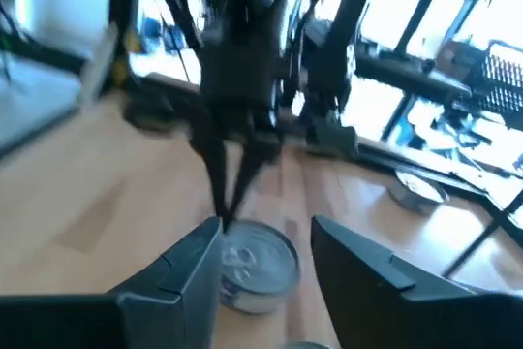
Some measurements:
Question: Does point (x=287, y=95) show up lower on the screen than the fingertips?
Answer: No.

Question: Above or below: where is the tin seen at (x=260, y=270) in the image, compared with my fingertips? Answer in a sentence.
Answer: The tin seen at (x=260, y=270) appears below the fingertips in the image.

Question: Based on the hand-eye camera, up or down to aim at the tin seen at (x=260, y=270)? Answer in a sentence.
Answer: Judging by the wrist camera, the tool tip reaches alignment with the tin seen at (x=260, y=270) by moving down.

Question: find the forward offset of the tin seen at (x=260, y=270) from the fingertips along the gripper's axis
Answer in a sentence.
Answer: Measured along the approach axis, the fingertips are short of the tin seen at (x=260, y=270) by 12.9 centimeters.

